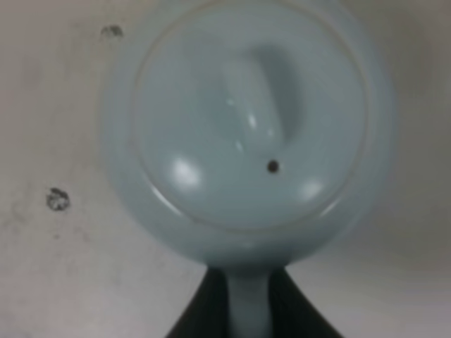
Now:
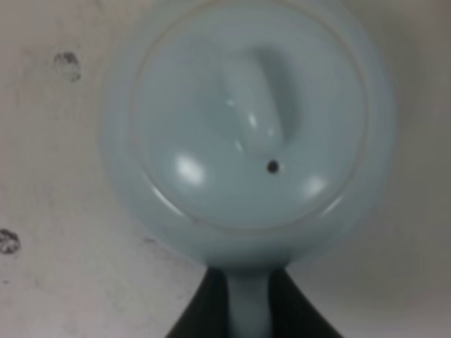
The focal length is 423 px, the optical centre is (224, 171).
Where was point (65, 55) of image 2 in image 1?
[111, 28]
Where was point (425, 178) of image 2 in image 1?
[446, 145]
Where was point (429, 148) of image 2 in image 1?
[450, 117]
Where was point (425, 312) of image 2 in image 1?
[442, 269]
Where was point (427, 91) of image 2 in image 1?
[449, 63]
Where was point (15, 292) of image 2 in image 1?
[66, 244]
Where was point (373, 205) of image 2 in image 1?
[395, 169]
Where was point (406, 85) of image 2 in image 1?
[430, 58]
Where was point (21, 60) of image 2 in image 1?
[69, 33]
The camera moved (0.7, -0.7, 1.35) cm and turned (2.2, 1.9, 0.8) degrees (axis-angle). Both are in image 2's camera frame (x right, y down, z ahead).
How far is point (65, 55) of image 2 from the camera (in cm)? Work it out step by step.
Match in image 1: (111, 28)
Lens distortion: small
Without the rotation = (111, 28) rotated by (-2.2, -1.9, -0.8) degrees = (95, 46)
Parallax in x = 95 - 65 = 30 px
Pixels from centre = 95 - 224 = -129 px
Depth = (focal length · move right - pixels from centre · move ahead) / parallax = (423 · 0.7 - (-129) · 1.35) / 30 = (296.1 - (-174.15)) / 30 = 470.25 / 30 = 15.7 cm
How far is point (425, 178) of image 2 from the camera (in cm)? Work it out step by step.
Match in image 1: (446, 145)
Lens distortion: small
Without the rotation = (446, 145) rotated by (-2.2, -1.9, -0.8) degrees = (428, 159)
Parallax in y = 159 - 178 = -19 px
Pixels from centre = 159 - 171 = -12 px
Depth = (focal length · move down - pixels from centre · move ahead) / parallax = (423 · (-0.7) - (-12) · 1.35) / (-19) = (-296.1 - (-16.2)) / (-19) = -279.9 / (-19) = 14.7 cm
